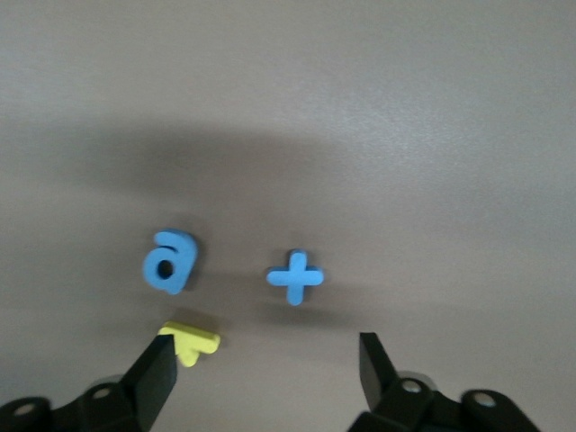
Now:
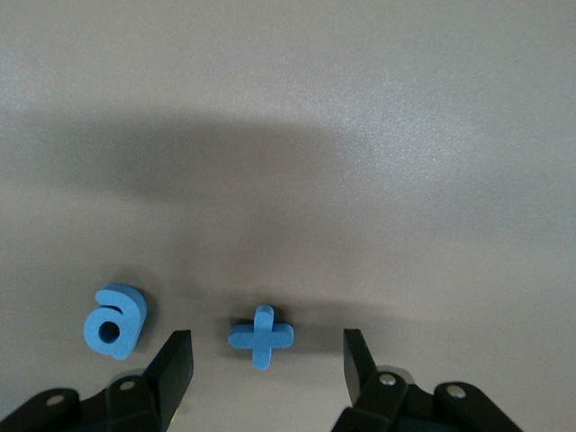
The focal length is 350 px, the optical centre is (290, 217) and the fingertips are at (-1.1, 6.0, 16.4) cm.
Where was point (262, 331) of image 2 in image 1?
[297, 270]
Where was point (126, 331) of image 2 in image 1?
[180, 269]
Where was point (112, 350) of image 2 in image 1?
[166, 286]
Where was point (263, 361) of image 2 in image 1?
[296, 297]
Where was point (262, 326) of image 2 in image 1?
[296, 266]
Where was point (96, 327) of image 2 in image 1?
[154, 264]
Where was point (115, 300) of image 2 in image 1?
[172, 241]
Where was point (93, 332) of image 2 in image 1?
[151, 269]
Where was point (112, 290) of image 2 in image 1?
[169, 232]
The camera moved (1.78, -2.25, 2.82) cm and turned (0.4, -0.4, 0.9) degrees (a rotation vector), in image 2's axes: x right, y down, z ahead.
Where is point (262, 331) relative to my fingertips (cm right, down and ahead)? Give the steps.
In image 1: (297, 270)
Lens distortion: small
With the camera's turn undone = (297, 270) rotated by (-0.4, 0.4, -0.9) degrees = (300, 272)
Shift in y = 272 − 331 = -59 px
Pixels from centre = 272 − 217 = 55 px
Depth = (focal length × move down − pixels from centre × move ahead) ÷ shift = (350 × (-2.25) − 55 × 2.82) ÷ (-59) = (-787.5 − 155.1) ÷ (-59) = -942.6 ÷ (-59) = 16.0 cm
Right of the camera = (x − centre x) × depth ÷ focal length = (262 − 290) × 16.0 ÷ 350 = -1.3 cm
Down from the camera = (y − centre y) × depth ÷ focal length = (331 − 217) × 16.0 ÷ 350 = 5.2 cm
From the fingertips = (right, down, depth) − fingertips = (-1.3, 5.2, 16.0) − (-1.1, 6.0, 16.4) = (-0.2, -0.8, -0.4) cm
Between the fingers? yes
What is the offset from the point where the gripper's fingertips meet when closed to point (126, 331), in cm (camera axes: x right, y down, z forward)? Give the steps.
In image 1: (180, 269)
Lens distortion: small
With the camera's turn undone = (180, 269) rotated by (-0.4, 0.4, -0.9) degrees = (183, 273)
Shift in y = 273 − 331 = -58 px
Pixels from centre = 273 − 217 = 56 px
Depth = (focal length × move down − pixels from centre × move ahead) ÷ shift = (350 × (-2.25) − 56 × 2.82) ÷ (-58) = (-787.5 − 157.92) ÷ (-58) = -945.42 ÷ (-58) = 16.3 cm
Right of the camera = (x − centre x) × depth ÷ focal length = (126 − 290) × 16.3 ÷ 350 = -7.6 cm
Down from the camera = (y − centre y) × depth ÷ focal length = (331 − 217) × 16.3 ÷ 350 = 5.3 cm
From the fingertips = (right, down, depth) − fingertips = (-7.6, 5.3, 16.3) − (-1.1, 6.0, 16.4) = (-6.5, -0.7, -0.1) cm
Between the fingers? no
